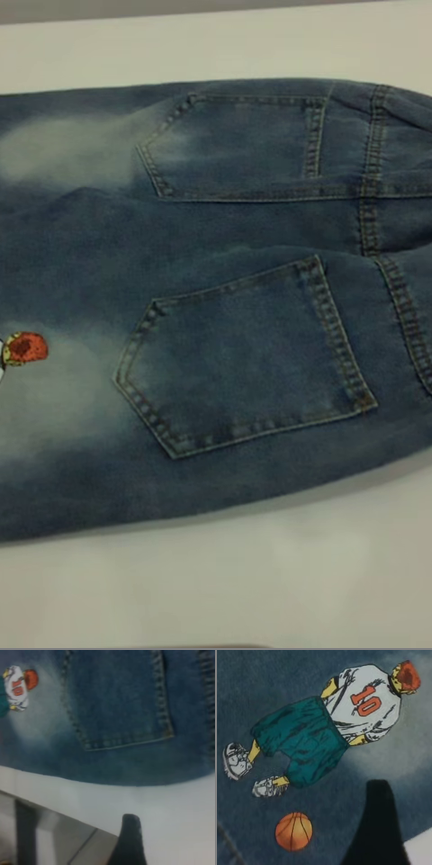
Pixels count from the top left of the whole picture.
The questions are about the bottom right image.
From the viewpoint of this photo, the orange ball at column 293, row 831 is twenty-six centimetres away.
